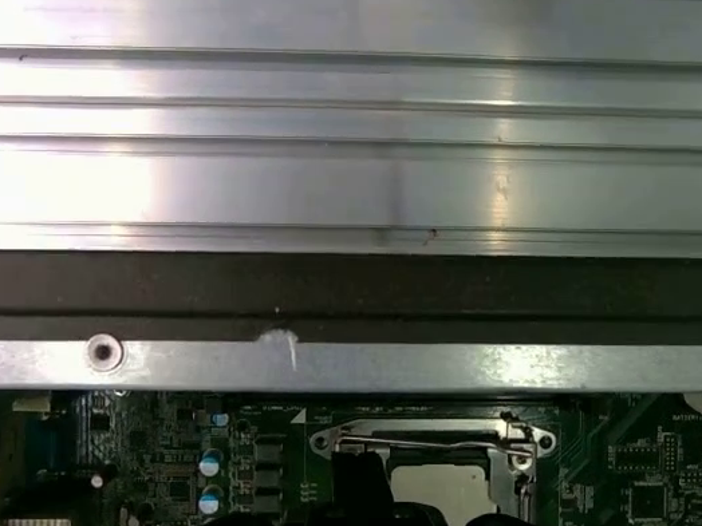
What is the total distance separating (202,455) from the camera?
21.0 cm

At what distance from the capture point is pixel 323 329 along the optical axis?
0.070 metres

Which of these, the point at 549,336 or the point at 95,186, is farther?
the point at 95,186

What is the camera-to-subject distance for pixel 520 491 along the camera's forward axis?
21.8 cm

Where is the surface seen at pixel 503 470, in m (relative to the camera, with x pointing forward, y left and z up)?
(0.217, -0.062, -0.084)

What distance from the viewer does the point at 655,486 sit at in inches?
9.02

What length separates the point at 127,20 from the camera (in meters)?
0.231

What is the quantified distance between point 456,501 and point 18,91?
25.7 cm

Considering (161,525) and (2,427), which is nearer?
(2,427)

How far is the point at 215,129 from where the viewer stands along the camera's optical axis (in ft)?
0.773

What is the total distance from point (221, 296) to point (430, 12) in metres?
0.217

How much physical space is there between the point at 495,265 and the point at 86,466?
0.672 feet

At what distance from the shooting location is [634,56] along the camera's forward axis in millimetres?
250

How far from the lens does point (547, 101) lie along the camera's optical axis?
24.8 centimetres

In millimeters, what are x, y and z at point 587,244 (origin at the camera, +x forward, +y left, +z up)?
(252, -110, 9)

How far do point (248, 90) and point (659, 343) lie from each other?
205mm

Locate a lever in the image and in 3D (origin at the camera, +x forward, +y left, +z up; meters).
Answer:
(422,443), at (0.215, -0.029, -0.073)

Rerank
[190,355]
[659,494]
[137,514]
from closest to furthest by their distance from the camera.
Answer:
[190,355]
[137,514]
[659,494]
